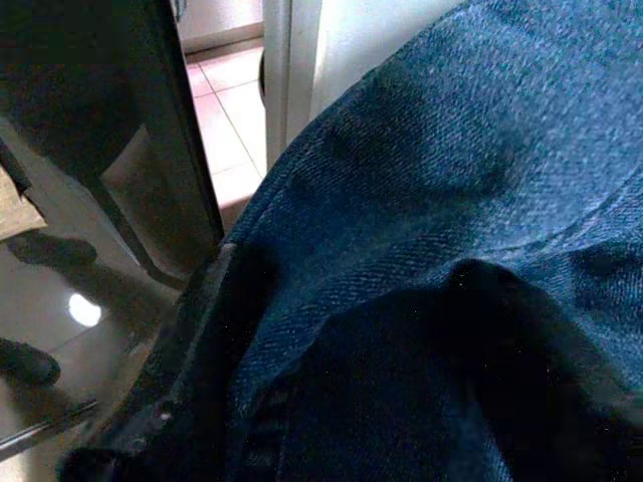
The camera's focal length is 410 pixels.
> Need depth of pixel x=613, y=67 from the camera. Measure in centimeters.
8.2 cm.
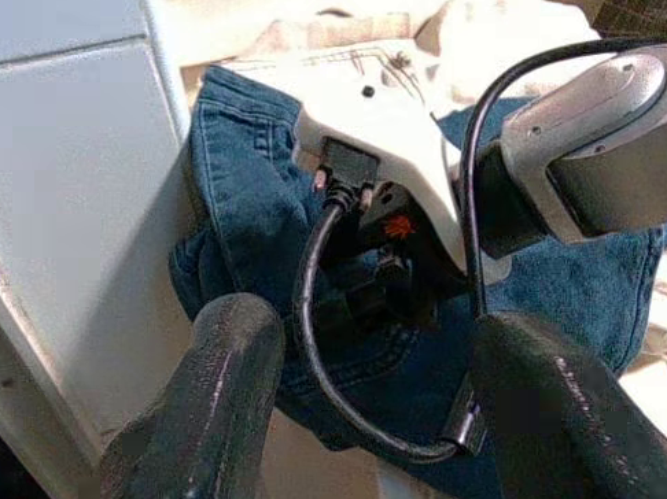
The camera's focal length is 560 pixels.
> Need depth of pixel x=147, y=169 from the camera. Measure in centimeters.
29.8 cm.
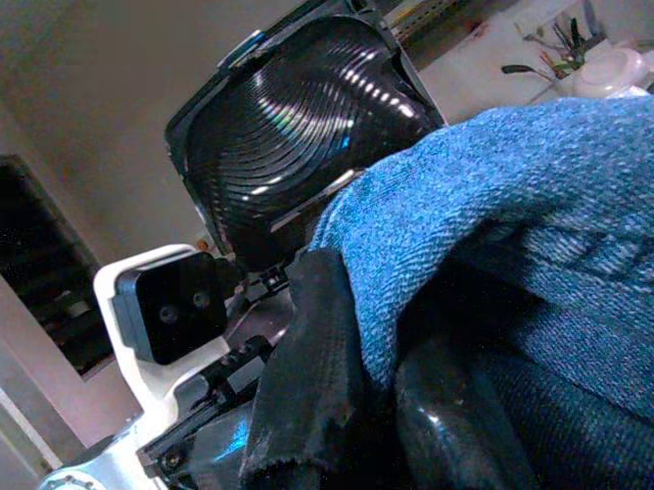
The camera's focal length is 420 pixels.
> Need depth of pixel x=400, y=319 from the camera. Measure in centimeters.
6.6 cm.
